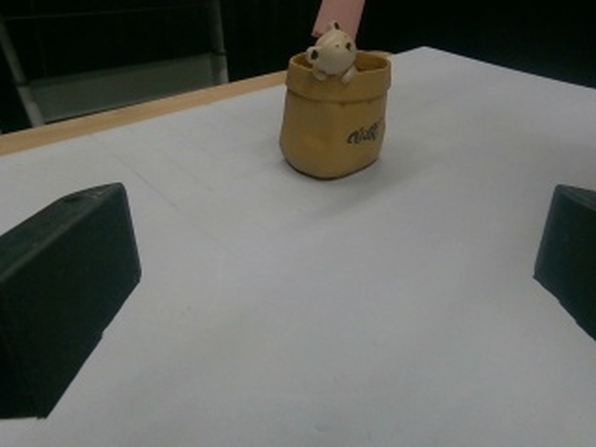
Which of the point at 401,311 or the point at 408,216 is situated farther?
the point at 408,216

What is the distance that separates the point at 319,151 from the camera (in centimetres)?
29.3

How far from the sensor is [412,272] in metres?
0.23

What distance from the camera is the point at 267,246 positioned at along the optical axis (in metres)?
0.24

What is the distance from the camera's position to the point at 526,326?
19.4cm

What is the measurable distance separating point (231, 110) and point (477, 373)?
34.2cm

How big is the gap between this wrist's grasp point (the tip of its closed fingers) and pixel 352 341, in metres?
0.10

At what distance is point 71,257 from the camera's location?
0.07m

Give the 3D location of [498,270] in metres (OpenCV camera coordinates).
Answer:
(0.115, 0.027, 0.226)

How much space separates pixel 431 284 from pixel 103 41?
1.68 metres

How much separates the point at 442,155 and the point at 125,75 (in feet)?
5.25

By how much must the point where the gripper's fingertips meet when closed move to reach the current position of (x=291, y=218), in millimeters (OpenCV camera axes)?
(-14, 1, 159)

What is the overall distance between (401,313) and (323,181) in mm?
135

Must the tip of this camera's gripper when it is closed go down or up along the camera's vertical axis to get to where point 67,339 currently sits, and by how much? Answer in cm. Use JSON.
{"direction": "down", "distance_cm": 2.4}

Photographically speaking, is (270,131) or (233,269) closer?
(233,269)

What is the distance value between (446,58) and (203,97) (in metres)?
0.37

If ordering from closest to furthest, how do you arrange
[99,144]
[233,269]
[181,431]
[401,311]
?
1. [181,431]
2. [401,311]
3. [233,269]
4. [99,144]

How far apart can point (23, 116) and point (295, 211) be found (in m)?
1.57

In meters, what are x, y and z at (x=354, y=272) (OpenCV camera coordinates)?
(0.032, 0.028, 0.225)

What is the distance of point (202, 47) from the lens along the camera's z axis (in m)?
1.75

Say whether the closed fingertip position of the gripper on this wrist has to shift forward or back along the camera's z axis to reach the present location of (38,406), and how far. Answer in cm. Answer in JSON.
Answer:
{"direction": "back", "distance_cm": 4.6}

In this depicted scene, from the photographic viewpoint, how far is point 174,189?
0.969 ft

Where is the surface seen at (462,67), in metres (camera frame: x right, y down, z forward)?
(0.234, -0.221, 0.561)

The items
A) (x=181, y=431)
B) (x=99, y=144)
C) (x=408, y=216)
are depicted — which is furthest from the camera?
(x=99, y=144)

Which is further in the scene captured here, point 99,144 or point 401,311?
point 99,144

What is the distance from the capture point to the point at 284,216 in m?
0.27

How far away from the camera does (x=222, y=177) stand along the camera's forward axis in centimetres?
30.9
